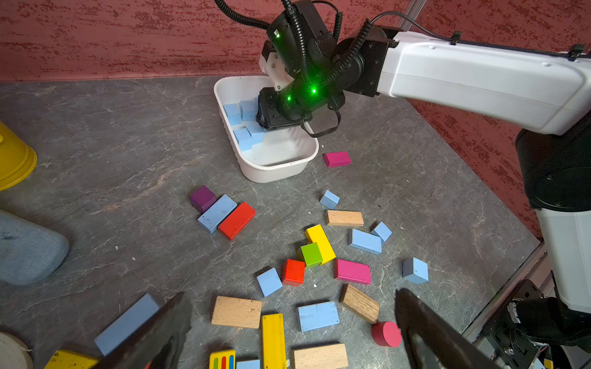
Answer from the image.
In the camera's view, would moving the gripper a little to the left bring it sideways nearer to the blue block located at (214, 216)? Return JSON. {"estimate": "yes"}
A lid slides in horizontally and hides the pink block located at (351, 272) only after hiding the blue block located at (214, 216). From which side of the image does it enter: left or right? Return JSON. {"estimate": "left"}
